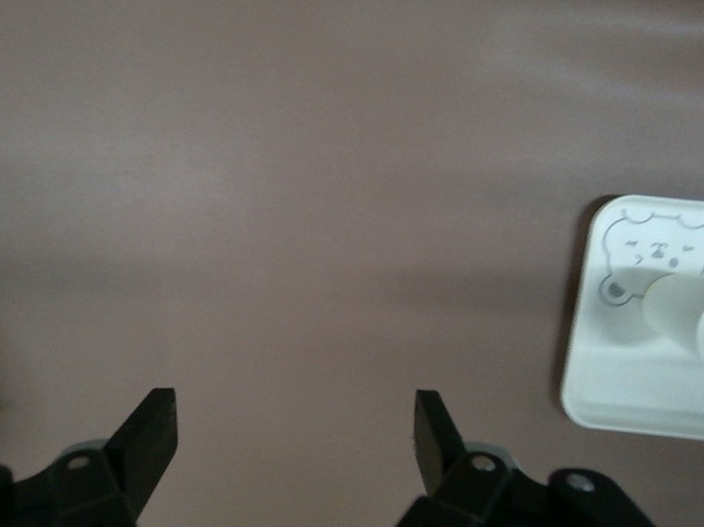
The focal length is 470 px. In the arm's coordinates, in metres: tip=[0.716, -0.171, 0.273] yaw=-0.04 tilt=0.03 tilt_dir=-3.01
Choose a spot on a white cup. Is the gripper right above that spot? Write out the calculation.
White cup: at (673, 302)
Going straight down, the gripper lands at: (323, 282)
Offset right in the image ~ 0.318 m
Offset up in the image ~ -0.019 m
Image right, in the arm's axes = (cos(yaw), sin(yaw)) = (cos(-0.04), sin(-0.04)) = (0.999, -0.040)
Image up, in the arm's axes = (-sin(yaw), cos(yaw)) = (0.040, 0.999)
Move = offset right * image right + offset up * image up = 0.318 * (0.999, -0.040) + (-0.019) * (0.040, 0.999) = (0.317, -0.032) m
New position = tip + move = (0.716, -0.171) + (0.317, -0.032) = (1.033, -0.203) m
Length of the move = sqrt(0.317**2 + (-0.032)**2) = 0.319 m
Lined up (within 0.02 m)? 0.319 >= 0.02, so no
